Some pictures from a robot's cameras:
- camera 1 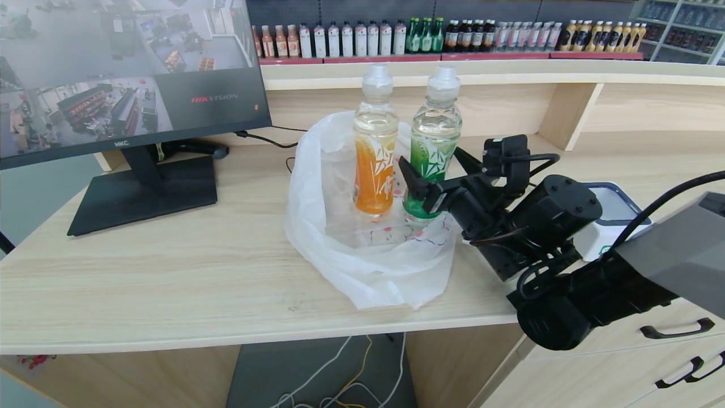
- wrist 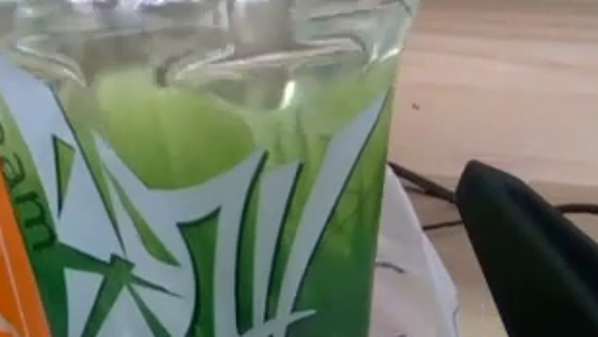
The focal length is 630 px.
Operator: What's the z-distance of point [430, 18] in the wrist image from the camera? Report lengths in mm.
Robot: 389
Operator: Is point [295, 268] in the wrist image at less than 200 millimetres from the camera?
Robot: Yes
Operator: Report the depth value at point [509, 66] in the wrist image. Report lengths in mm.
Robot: 394
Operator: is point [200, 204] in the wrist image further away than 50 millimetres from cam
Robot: Yes
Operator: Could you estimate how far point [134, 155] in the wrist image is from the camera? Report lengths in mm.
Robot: 73
